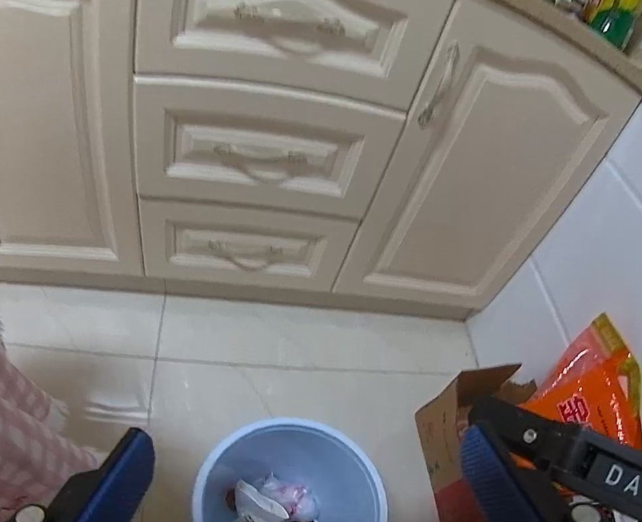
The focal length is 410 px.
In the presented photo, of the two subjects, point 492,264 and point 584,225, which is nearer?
point 584,225

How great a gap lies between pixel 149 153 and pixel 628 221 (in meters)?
0.830

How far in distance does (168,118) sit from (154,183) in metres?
0.131

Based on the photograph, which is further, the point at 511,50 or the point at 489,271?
the point at 489,271

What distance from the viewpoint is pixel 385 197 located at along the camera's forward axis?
722 mm

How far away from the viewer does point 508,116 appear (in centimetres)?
59.7

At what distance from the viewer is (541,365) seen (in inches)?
30.90

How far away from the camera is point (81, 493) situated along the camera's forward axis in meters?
0.070

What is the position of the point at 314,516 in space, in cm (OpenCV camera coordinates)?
(-0.8, 43.8, 61.4)

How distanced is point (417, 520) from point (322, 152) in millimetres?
726

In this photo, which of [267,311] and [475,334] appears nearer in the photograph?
[267,311]

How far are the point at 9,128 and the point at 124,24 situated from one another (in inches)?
10.67

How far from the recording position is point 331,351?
0.927 metres

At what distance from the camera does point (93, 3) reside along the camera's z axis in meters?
0.405

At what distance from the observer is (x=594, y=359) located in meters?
0.586

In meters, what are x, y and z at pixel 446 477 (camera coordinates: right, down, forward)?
(0.245, 0.404, 0.681)

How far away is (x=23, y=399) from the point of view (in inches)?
10.81

